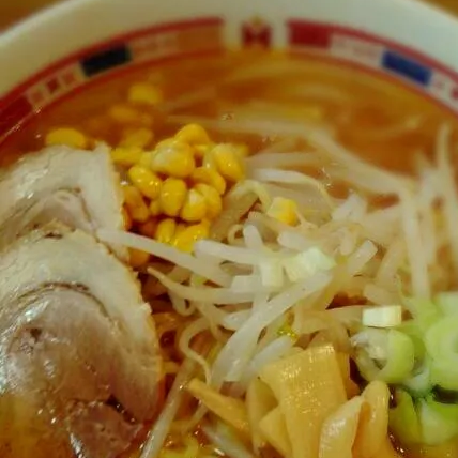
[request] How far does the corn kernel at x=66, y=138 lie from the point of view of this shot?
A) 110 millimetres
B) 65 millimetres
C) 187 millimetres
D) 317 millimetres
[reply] D) 317 millimetres
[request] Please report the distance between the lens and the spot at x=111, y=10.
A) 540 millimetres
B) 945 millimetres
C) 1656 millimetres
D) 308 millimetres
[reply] D) 308 millimetres
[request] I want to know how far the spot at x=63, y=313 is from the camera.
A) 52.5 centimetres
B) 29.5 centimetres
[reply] B) 29.5 centimetres
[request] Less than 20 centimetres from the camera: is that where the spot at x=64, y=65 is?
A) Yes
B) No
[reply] B) No
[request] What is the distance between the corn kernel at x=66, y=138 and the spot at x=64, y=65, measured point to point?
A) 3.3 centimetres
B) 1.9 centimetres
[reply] B) 1.9 centimetres
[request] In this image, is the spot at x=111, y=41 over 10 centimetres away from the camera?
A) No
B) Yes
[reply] B) Yes
